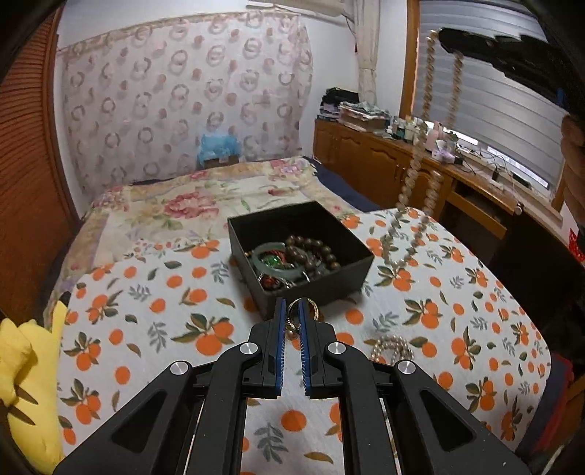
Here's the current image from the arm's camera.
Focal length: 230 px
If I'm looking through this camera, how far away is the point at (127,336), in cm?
18.6 centimetres
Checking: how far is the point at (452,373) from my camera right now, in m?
0.175 metres
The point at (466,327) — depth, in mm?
221 millimetres
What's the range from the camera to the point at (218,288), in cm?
25.4 centimetres
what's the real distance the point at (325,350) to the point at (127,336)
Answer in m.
0.230 metres
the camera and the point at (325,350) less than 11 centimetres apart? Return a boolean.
true
